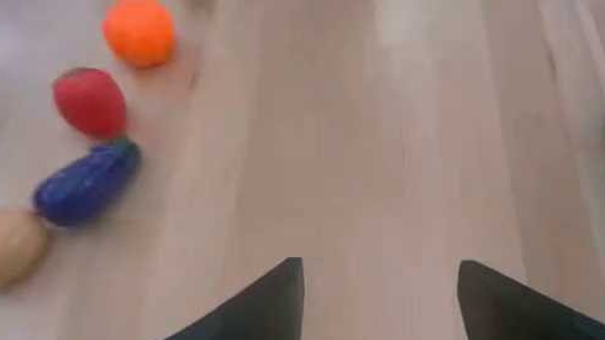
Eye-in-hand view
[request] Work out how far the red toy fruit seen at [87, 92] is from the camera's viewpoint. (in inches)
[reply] Close to 10.5 in.
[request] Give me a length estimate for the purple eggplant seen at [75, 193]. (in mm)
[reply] I'd guess 70 mm.
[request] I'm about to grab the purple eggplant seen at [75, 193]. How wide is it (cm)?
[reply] I'd say 3.4 cm.
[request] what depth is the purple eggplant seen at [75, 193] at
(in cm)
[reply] About 24.5 cm.
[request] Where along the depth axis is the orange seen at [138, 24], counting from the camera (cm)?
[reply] It's roughly 30.1 cm from the lens.
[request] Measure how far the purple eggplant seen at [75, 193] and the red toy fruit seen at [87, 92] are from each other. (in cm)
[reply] approx 7.3 cm
